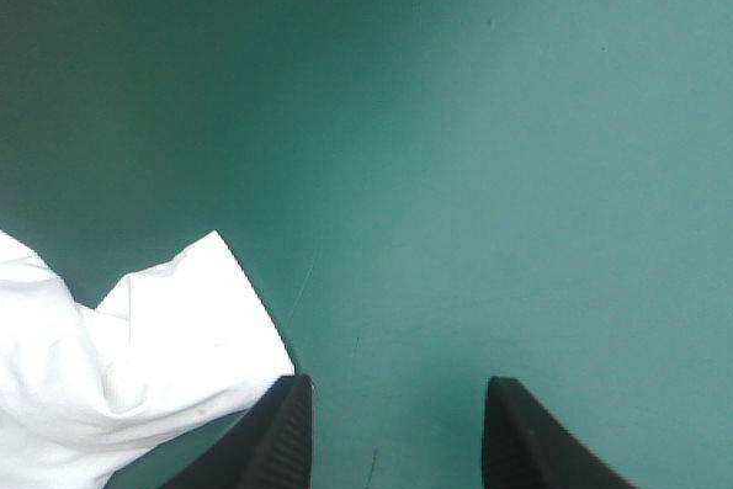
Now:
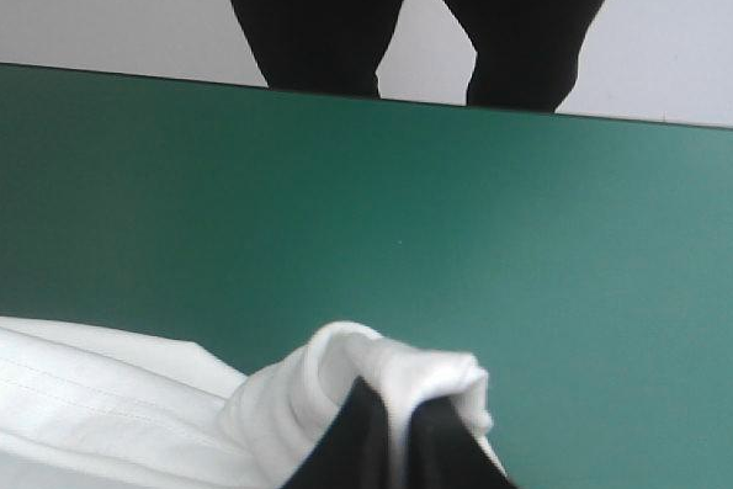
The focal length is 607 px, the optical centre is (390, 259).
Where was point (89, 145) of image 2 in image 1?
out of view
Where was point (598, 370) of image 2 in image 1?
[427, 30]
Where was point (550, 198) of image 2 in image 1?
out of view
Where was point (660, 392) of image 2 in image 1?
[473, 38]
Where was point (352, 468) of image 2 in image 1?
on the gripper
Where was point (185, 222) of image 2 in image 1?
out of view
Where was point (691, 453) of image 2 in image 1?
[494, 76]
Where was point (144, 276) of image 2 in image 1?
[72, 19]
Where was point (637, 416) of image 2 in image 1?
[455, 58]
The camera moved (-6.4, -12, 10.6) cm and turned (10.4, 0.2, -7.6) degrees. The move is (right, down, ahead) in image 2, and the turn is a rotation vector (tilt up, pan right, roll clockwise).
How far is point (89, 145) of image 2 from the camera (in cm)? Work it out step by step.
In image 1: out of view, so can't triangulate
Estimated depth ≈ 37.1 cm
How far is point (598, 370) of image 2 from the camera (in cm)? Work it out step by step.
In image 1: (427, 30)
Lens distortion: small
Corrected for the turn = (427, 30) rotated by (-10.4, -0.2, 7.6) degrees = (445, 155)
Parallax in y = 155 - 370 = -215 px
Pixels from centre = 155 - 259 = -104 px
Depth = (focal length × move down - pixels from centre × move ahead) / parallax = (607 × (-12) - (-104) × 10.6) / (-215) = (-7284 - (-1102.4)) / (-215) = -6181.6 / (-215) = 28.8 cm
